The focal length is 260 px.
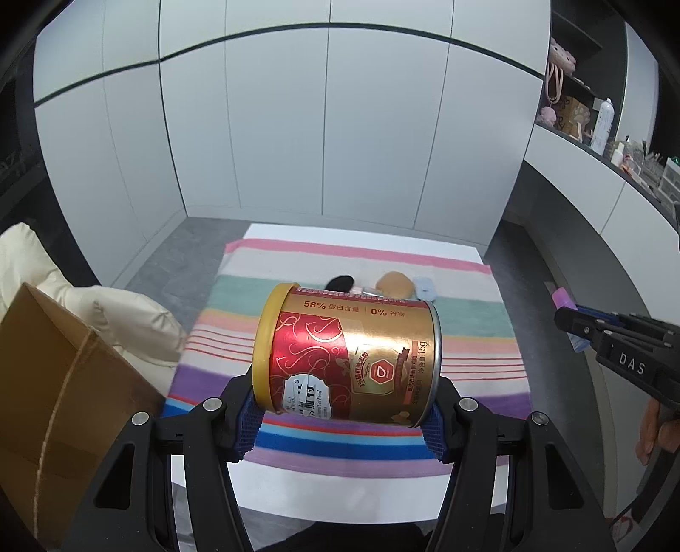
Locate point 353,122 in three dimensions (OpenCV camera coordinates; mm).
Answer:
(65, -684, 936)

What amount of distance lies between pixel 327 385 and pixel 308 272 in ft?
1.33

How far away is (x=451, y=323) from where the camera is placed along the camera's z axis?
41.1cm

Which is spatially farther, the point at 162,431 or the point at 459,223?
the point at 459,223

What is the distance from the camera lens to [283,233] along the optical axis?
21.83 inches

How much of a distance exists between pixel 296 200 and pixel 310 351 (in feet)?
4.20

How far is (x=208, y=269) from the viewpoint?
1.12 metres

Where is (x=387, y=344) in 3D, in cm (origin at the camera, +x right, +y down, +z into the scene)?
(1.6, 1.8, 8.0)

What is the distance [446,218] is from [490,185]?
0.936 feet

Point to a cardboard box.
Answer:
[51,382]

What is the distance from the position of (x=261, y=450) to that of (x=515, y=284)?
4.558ft

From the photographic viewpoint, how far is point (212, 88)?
849 millimetres

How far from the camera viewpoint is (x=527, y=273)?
1.23 metres

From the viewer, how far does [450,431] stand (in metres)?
0.07

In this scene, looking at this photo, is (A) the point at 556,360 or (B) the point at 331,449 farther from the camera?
(A) the point at 556,360

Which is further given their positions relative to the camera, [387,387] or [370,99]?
[370,99]

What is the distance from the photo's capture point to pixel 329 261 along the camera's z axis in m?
0.50

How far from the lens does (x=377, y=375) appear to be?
0.08 metres
